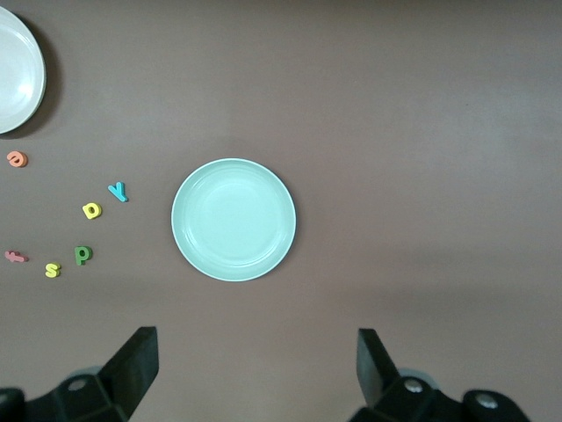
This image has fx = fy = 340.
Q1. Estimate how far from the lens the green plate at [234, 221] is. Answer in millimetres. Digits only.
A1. 565

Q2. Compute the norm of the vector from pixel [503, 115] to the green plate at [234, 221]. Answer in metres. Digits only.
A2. 0.464

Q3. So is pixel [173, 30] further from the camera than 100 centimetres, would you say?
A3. Nope

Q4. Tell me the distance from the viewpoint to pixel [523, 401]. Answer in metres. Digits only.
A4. 0.596

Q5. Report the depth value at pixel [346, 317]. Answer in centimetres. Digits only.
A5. 58.6

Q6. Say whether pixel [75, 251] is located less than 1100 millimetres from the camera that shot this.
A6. Yep

